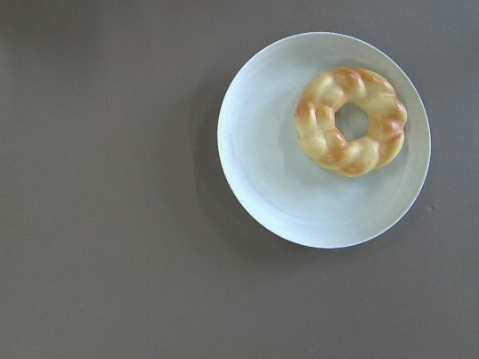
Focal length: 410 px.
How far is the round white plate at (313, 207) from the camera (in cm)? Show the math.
Actual span ≈ 19.7 cm
Edges: (275, 42), (372, 237)
Span in the image = √((372 - 275)² + (237 - 42)²) = 218 px
Depth = focal length · actual span / span in the image = 410 · 19.7 / 218 = 37.1 cm
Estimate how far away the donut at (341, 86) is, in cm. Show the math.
Actual span ≈ 9.9 cm
Edges: (300, 100), (402, 141)
Span in the image = √((402 - 300)² + (141 - 100)²) = 110 px
Depth = focal length · actual span / span in the image = 410 · 9.9 / 110 = 36.9 cm
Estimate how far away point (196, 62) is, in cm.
39.9
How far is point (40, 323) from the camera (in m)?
0.361
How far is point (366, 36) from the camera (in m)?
0.414
